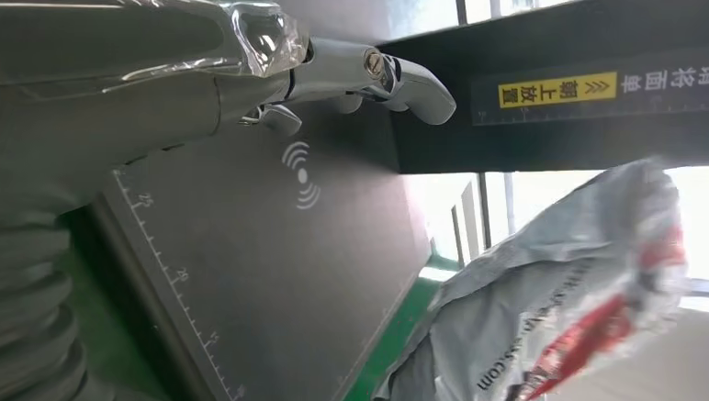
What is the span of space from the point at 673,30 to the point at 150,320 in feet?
1.369

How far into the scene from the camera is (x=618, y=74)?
33.2cm

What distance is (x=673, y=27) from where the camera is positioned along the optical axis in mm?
304

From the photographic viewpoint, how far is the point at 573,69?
1.136 ft

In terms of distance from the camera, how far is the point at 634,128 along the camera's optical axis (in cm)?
34.3

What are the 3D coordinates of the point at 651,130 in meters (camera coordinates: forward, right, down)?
(0.338, 0.252, -0.059)

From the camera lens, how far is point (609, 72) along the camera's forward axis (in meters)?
0.335

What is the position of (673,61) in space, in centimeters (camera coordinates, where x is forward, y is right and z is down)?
(31.1, 24.9, -10.9)

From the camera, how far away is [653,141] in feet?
1.118

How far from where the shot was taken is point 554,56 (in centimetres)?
34.8

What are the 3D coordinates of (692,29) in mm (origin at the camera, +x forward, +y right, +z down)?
(299, 253, -128)

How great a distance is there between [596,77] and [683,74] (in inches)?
2.30

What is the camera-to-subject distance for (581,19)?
1.079 ft

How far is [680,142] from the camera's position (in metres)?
0.332
